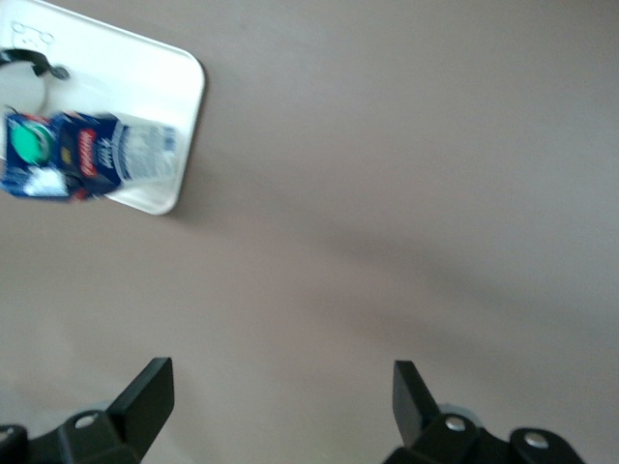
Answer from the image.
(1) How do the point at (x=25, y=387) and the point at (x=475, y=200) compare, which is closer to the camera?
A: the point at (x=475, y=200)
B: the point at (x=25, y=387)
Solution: A
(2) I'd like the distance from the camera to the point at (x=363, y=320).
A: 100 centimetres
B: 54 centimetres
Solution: B
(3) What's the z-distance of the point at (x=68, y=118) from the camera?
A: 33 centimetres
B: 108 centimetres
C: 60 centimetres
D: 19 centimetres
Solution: A
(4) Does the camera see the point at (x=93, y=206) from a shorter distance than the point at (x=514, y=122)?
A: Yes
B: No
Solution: B
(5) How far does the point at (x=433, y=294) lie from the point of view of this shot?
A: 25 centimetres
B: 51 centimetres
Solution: B
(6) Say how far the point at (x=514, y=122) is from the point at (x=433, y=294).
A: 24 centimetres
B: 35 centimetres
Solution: A
